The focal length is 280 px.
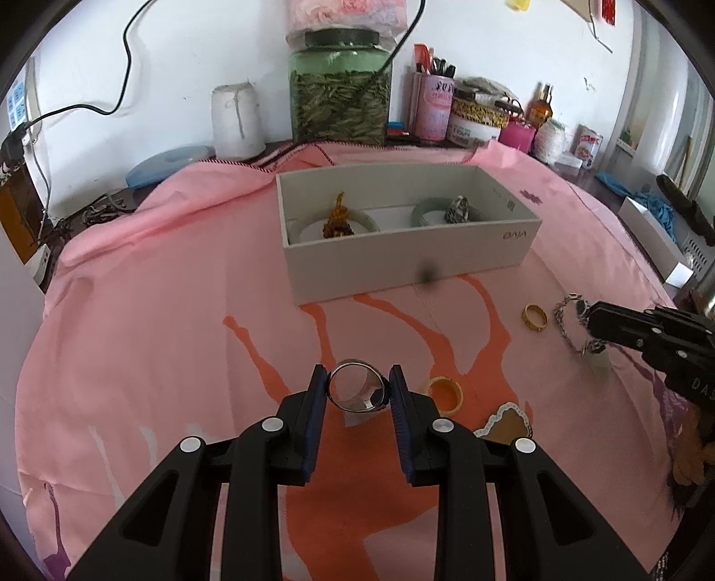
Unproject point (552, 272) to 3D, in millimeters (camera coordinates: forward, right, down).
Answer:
(198, 171, -27)

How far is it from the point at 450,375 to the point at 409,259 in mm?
72

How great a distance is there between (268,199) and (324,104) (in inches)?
5.01

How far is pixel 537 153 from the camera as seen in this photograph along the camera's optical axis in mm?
415

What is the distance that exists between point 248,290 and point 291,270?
0.161 feet

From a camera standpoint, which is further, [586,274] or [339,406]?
[586,274]

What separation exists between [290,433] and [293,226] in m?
0.17

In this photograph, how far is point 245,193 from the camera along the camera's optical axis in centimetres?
23.8

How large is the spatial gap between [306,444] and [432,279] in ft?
0.47

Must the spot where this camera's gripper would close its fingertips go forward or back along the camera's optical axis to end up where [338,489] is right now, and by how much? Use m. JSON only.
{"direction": "back", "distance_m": 0.028}

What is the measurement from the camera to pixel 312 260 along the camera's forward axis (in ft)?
0.47

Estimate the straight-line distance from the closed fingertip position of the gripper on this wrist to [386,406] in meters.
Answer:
0.02

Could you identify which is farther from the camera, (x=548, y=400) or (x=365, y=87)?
(x=365, y=87)

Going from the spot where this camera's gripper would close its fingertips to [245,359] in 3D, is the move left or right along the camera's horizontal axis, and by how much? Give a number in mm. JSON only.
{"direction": "left", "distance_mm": 63}

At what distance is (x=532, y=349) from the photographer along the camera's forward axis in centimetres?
15.1

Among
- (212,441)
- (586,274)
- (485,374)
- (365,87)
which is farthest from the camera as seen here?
(365,87)

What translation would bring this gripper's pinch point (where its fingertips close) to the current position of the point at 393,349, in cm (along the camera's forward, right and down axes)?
(2.1, 2.0, -0.9)

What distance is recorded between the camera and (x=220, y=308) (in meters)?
0.16

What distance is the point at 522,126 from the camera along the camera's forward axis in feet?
1.19

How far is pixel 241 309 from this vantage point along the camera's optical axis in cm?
16.3

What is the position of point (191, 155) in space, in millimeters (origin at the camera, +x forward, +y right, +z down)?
(303, -244, -217)

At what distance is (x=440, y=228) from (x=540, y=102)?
22.39 inches

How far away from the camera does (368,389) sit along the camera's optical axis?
5.10 inches

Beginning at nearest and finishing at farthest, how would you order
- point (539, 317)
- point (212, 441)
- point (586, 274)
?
point (212, 441)
point (539, 317)
point (586, 274)

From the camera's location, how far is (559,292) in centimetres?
18.4

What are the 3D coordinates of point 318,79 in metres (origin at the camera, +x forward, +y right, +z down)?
(0.218, -0.042, -0.239)

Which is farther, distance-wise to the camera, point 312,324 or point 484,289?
point 484,289
